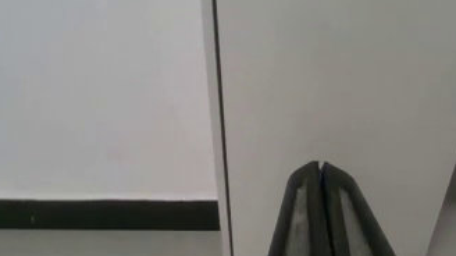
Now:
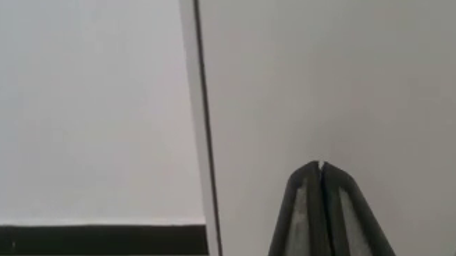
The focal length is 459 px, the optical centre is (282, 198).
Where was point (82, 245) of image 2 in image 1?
[96, 218]
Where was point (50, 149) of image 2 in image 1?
[69, 126]
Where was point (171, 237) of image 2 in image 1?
[180, 210]
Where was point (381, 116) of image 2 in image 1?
[370, 81]
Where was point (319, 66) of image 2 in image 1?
[316, 35]
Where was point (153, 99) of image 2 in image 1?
[165, 78]
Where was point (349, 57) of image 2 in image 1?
[342, 28]
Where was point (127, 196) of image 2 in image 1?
[139, 171]
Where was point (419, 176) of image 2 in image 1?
[404, 137]
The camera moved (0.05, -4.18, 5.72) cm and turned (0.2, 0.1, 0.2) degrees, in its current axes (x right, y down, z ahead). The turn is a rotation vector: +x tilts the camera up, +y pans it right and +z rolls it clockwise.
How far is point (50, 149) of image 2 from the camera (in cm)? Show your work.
Same point in image 1: (69, 126)
Lens distortion: small
With the camera's turn undone = (69, 126) rotated by (-0.2, -0.1, -0.2) degrees = (68, 128)
Parallax in y = 128 - 149 = -21 px
Pixels from centre = 128 - 198 = -70 px
Depth = (focal length · move down - pixels from centre · move ahead) / parallax = (459 · (-4.18) - (-70) · 5.72) / (-21) = (-1918.62 - (-400.4)) / (-21) = -1518.22 / (-21) = 72.3 cm
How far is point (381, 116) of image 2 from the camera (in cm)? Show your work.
Same point in image 1: (370, 81)
Lens distortion: small
With the camera's turn undone = (370, 81) rotated by (-0.2, -0.1, -0.2) degrees = (369, 82)
Parallax in y = 82 - 116 = -34 px
Pixels from centre = 82 - 198 = -116 px
Depth = (focal length · move down - pixels from centre · move ahead) / parallax = (459 · (-4.18) - (-116) · 5.72) / (-34) = (-1918.62 - (-663.52)) / (-34) = -1255.1 / (-34) = 36.9 cm
